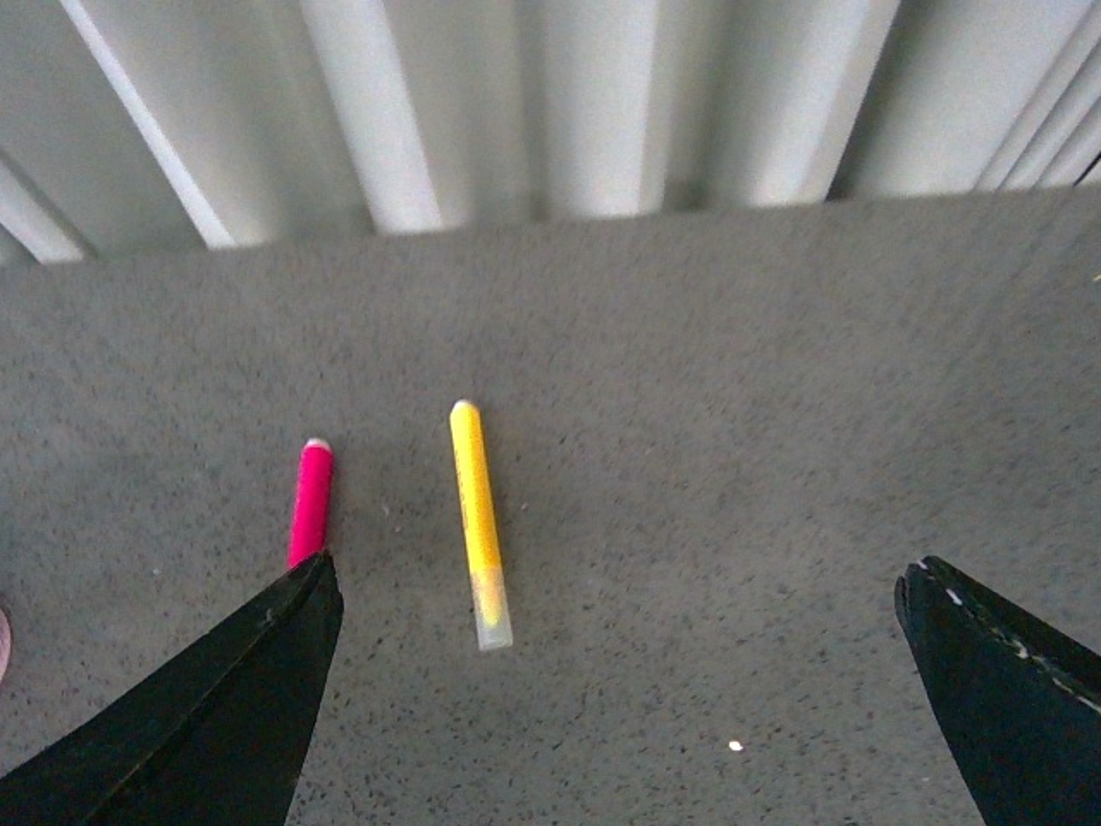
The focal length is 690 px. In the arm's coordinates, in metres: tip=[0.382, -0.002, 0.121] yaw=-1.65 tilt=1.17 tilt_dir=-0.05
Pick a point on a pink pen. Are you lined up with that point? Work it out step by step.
Pink pen: pixel (315, 465)
Going straight down, the gripper lands at: (605, 808)
Error right in the image ≈ -0.150 m
Error up in the image ≈ 0.159 m
Image right, in the arm's axes = (cos(yaw), sin(yaw)) = (cos(-1.65), sin(-1.65)) = (-0.079, -0.997)
Image up, in the arm's axes = (-sin(yaw), cos(yaw)) = (0.997, -0.079)
Move = error right × image right + error up × image up = -0.150 × (-0.079, -0.997) + 0.159 × (0.997, -0.079) = (0.170, 0.137) m
Goal = tip + move = (0.382, -0.002) + (0.170, 0.137) = (0.552, 0.135) m
Length of the move = √(0.170² + 0.137²) = 0.218 m
Lined up (within 0.02 m)? 0.218 ≥ 0.02, so no
